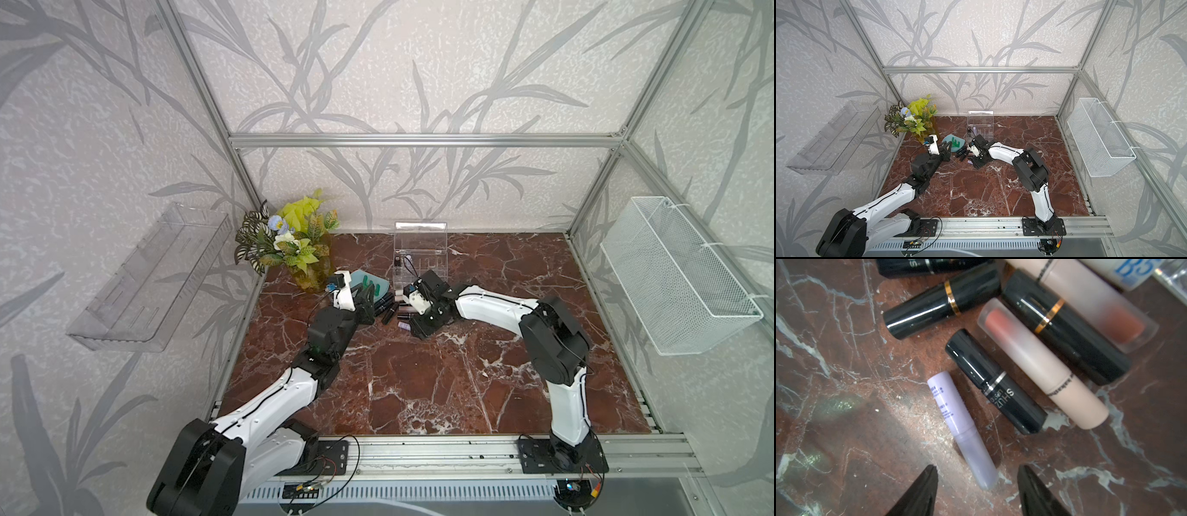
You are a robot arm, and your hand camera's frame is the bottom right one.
- Ranking the point at (844, 405) and the loose lilac lipstick seen at (962, 428) by distance from the camera, which comes out farther? Reply in plain English.
- In terms of distance to the camera, between the point at (844, 405) and the loose lilac lipstick seen at (962, 428) the larger belongs to the point at (844, 405).
- Let me know the depth of the point at (846, 474). I need it in metres. A rough figure will do. Reply in plain English.
- Along the camera's viewing axis, the point at (846, 474) is 0.14m out.
- farther from camera: the point at (997, 459) than the point at (870, 492)?
- No.
- Need the farther of the point at (959, 433) and the point at (848, 456) from the camera. Reply in plain English.
- Between the point at (848, 456) and the point at (959, 433), the one that lies farther from the camera is the point at (848, 456).
